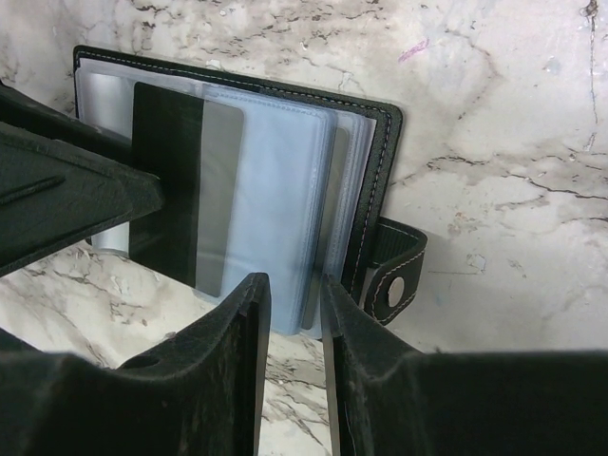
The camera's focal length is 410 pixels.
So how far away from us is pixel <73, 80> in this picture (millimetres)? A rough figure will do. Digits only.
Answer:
210
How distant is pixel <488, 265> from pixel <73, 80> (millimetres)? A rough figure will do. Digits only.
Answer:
214
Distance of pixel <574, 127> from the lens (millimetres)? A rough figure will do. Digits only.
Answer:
123
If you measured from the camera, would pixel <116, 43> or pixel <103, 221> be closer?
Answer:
pixel <103, 221>
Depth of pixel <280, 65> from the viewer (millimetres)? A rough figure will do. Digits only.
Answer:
159
